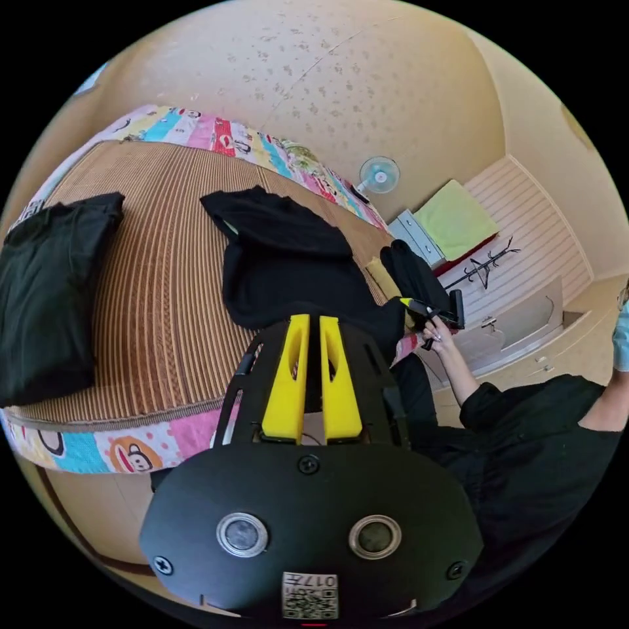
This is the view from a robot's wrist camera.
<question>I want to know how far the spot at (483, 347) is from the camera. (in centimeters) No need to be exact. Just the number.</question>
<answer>209</answer>
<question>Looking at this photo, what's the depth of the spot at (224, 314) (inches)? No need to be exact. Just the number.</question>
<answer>14</answer>
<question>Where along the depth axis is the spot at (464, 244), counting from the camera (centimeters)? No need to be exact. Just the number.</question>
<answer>205</answer>
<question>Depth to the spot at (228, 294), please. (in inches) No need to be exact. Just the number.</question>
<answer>14</answer>
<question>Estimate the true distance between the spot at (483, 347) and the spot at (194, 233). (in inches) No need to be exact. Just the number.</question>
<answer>132</answer>
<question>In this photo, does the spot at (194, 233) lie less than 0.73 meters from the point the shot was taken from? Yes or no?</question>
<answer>yes</answer>
